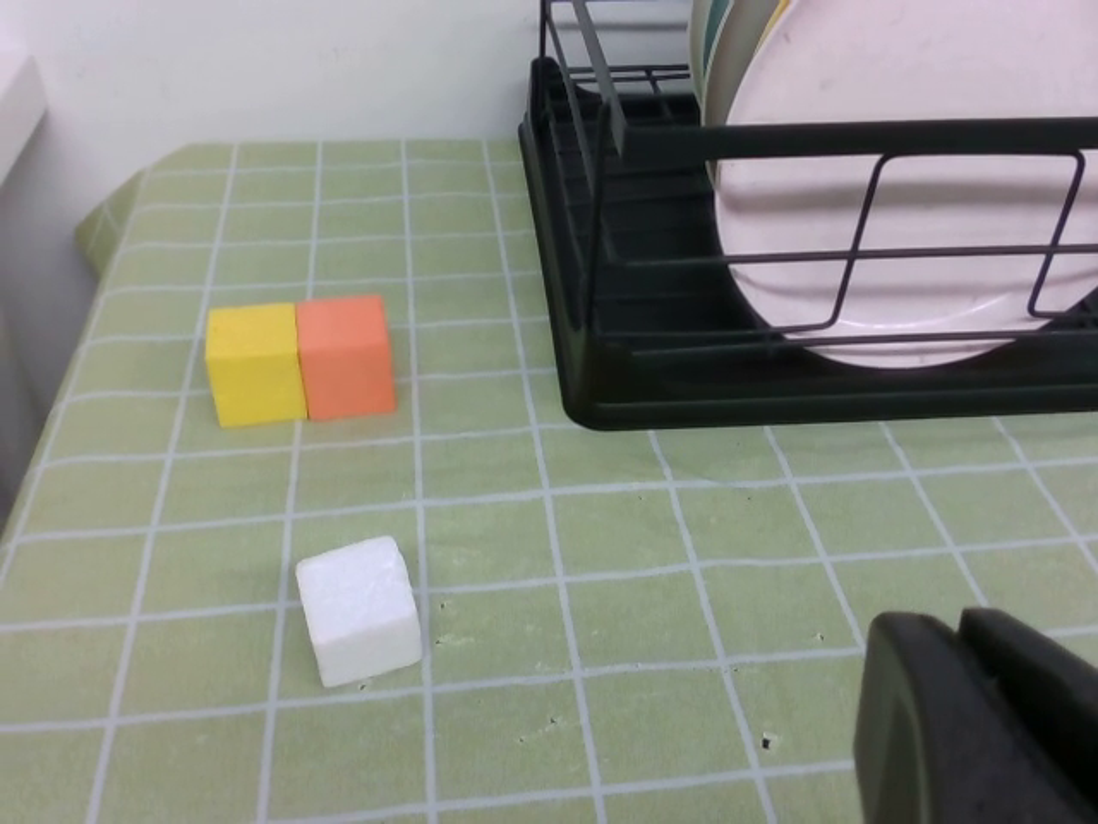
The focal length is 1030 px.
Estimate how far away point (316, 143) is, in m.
0.668
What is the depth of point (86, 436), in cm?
44.1
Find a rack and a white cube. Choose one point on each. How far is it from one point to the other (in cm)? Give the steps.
Rack: at (661, 347), depth ≈ 43.7 cm
White cube: at (355, 591), depth ≈ 34.0 cm
Offset in the image plane ≈ 14.2 cm
Depth offset = 43.7 − 34.0 = 9.7 cm
Distance = √(offset in the image plane² + depth offset²) = √(14.2² + 9.7²) = 17.2 cm
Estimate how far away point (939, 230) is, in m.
0.447
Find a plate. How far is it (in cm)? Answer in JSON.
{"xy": [836, 59], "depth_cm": 42.0}
